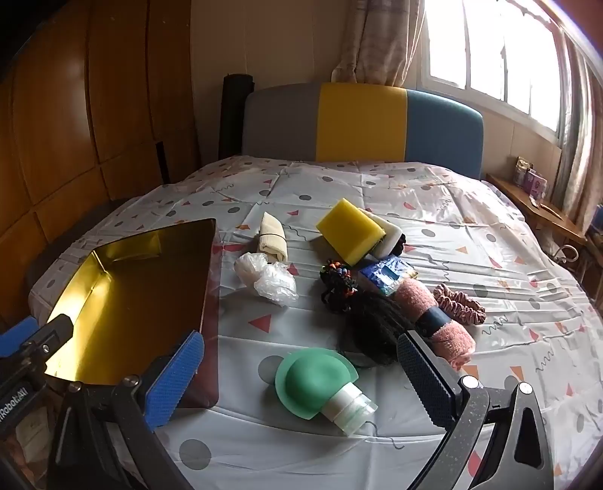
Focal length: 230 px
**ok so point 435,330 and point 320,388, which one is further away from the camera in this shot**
point 435,330

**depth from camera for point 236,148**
106.8 cm

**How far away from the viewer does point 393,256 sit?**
31.1 cm

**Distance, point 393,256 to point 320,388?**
21.7 cm

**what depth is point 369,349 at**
20.4 cm

